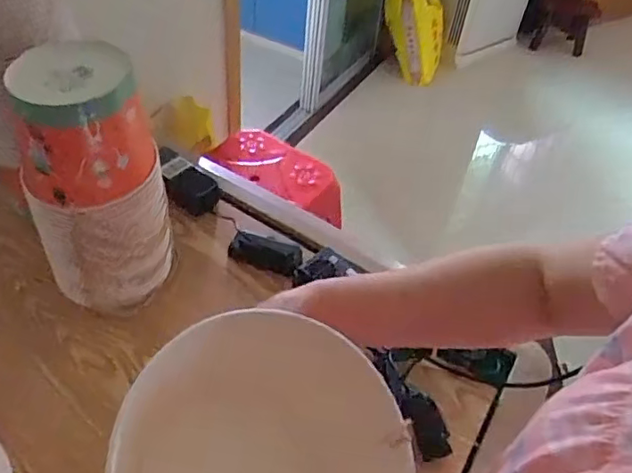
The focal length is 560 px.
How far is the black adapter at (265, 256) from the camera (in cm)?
83.3
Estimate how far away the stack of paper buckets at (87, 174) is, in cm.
69.8
